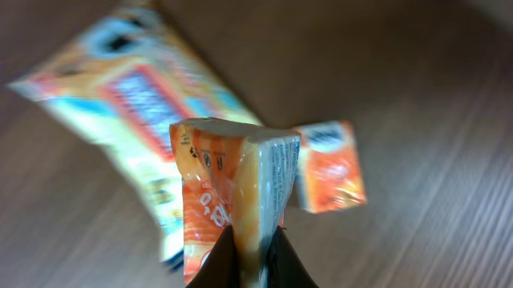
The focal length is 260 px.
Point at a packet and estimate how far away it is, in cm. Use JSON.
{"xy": [329, 179], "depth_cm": 22.4}
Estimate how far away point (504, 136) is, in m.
0.257
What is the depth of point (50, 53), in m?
0.247
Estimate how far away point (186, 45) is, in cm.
25.0
